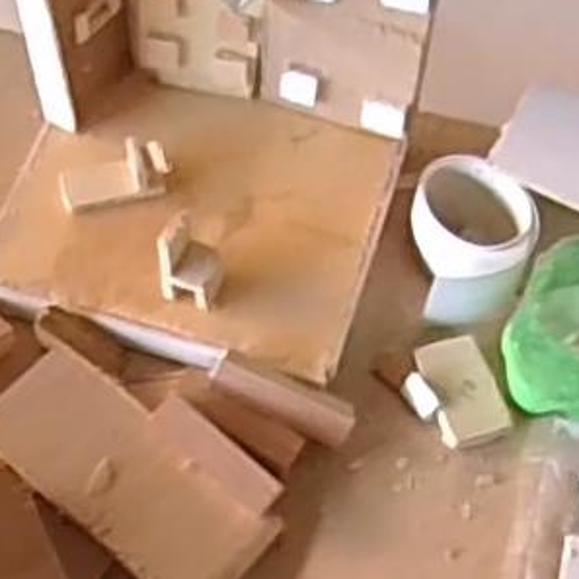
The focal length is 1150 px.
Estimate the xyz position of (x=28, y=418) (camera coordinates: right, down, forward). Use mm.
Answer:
(-112, 55, 489)

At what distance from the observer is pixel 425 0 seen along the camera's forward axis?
0.48 m

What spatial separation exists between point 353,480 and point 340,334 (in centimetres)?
6.5

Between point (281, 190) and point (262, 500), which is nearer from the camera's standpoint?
point (262, 500)

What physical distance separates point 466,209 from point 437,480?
140mm

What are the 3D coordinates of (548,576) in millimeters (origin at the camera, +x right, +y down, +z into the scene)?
(108, 119, 484)

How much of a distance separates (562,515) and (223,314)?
0.565 ft

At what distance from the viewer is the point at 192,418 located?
0.49 metres

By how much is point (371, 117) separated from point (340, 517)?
19.1 cm

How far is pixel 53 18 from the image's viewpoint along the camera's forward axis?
0.51 m

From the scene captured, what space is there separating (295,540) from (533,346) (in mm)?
131

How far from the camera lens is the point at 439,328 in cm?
54.9

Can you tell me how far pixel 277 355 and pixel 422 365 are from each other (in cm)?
7.0

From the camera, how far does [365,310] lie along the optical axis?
545 millimetres

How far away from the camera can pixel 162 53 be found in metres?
0.57

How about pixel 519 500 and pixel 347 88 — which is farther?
pixel 347 88

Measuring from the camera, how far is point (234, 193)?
558 millimetres

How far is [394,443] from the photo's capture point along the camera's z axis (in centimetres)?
51.9

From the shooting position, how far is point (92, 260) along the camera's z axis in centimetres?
53.3

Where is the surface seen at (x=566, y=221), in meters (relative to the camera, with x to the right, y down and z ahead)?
(0.122, -0.030, 0.518)

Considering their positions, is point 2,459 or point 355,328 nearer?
point 2,459
